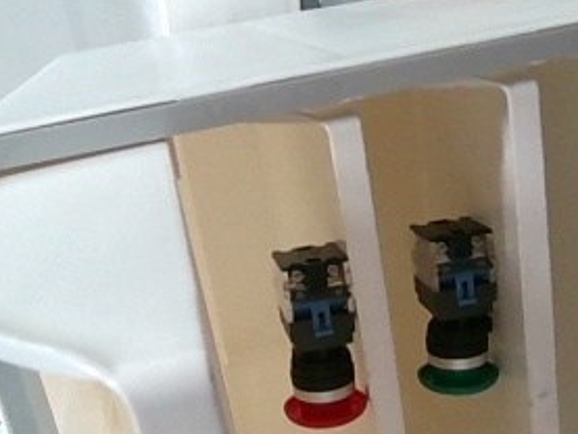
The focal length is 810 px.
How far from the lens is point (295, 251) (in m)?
0.361

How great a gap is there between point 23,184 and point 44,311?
0.115m

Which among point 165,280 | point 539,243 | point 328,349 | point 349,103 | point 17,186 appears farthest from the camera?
point 328,349

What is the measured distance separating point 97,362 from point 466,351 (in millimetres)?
278

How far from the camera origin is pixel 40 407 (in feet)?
0.922

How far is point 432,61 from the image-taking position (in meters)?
0.272

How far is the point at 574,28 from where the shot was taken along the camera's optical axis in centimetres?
27.8

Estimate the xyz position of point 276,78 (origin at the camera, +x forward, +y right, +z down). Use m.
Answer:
(0.269, -0.004, -0.046)

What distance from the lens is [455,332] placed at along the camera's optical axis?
0.371m

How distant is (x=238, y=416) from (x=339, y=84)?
0.178 metres

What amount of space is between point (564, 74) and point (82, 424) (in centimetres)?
23.8

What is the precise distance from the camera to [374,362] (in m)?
0.312

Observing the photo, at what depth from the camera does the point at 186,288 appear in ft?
0.469

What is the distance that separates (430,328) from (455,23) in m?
0.141

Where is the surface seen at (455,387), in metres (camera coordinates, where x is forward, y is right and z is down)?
(0.373, 0.078, 0.079)

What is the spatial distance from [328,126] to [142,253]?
12.8cm

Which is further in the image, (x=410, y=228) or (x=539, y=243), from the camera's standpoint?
(x=410, y=228)

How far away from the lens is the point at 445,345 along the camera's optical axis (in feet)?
1.227

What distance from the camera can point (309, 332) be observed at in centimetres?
35.1

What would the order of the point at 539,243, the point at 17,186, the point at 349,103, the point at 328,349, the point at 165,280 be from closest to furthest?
the point at 165,280 < the point at 17,186 < the point at 349,103 < the point at 539,243 < the point at 328,349

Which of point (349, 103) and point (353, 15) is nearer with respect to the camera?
point (349, 103)

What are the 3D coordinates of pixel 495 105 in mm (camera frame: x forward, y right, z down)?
(308, 79, -43)

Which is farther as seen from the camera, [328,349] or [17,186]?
[328,349]
